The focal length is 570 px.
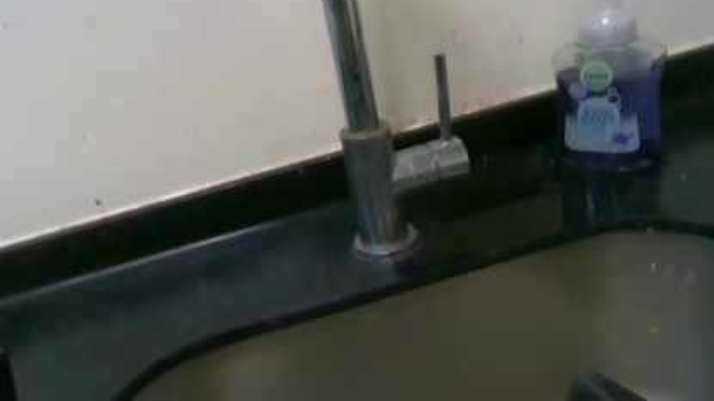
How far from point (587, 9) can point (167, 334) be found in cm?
46.8

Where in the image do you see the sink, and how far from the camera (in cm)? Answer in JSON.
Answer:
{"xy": [461, 377], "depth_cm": 45.0}

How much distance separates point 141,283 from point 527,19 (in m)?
0.42

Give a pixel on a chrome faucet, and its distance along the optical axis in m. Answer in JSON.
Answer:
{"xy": [353, 83], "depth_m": 0.402}

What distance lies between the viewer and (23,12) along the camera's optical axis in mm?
416

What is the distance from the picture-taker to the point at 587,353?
0.47 metres

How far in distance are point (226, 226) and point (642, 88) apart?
36.7 cm

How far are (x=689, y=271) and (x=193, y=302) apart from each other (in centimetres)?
35.8

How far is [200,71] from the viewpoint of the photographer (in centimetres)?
47.0

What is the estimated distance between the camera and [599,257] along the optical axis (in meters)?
0.44

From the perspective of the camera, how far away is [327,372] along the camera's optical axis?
41.4 cm

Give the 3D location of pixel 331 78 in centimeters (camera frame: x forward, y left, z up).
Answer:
(50.3, 2.4, 10.9)

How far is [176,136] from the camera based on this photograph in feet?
1.59

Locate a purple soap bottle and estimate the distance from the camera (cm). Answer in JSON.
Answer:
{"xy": [611, 81], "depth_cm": 47.6}

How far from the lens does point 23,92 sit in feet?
1.43

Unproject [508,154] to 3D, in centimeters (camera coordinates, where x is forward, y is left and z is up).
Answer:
(56.4, -14.3, 4.5)

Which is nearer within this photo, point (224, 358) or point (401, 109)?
point (224, 358)

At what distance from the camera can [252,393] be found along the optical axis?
1.318 feet

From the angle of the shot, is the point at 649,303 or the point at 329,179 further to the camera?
the point at 329,179

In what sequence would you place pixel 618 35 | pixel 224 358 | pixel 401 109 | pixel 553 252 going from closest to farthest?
1. pixel 224 358
2. pixel 553 252
3. pixel 618 35
4. pixel 401 109
